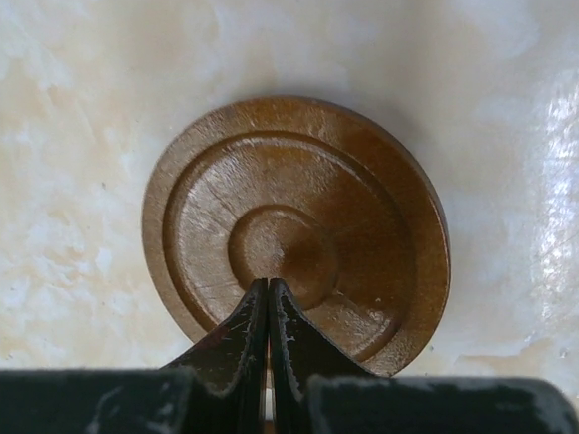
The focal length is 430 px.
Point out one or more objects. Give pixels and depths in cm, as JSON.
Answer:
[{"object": "ridged brown coaster", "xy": [296, 200], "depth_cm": 13.6}]

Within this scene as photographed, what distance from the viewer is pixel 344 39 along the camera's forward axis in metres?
0.127

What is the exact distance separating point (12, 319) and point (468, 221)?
228 millimetres

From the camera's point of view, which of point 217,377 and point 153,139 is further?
point 153,139

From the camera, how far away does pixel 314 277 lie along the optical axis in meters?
0.143

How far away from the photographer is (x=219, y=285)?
0.520 ft

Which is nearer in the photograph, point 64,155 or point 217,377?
point 217,377

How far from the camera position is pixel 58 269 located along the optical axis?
0.199 metres

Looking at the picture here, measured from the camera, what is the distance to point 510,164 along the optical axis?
124mm

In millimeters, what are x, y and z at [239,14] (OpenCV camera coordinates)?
(-16, -62, 134)

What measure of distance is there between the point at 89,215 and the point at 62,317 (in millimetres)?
65

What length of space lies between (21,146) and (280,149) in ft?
0.400

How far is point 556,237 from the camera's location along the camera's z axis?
0.126 meters

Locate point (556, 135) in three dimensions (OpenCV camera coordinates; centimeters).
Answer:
(7.2, -2.2, 11.8)

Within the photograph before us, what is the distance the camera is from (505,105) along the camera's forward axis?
4.71 inches

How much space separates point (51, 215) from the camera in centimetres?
18.8

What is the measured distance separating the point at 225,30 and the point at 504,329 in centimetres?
13.2

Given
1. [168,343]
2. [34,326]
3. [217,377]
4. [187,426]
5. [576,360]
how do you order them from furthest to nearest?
[34,326] → [168,343] → [576,360] → [217,377] → [187,426]
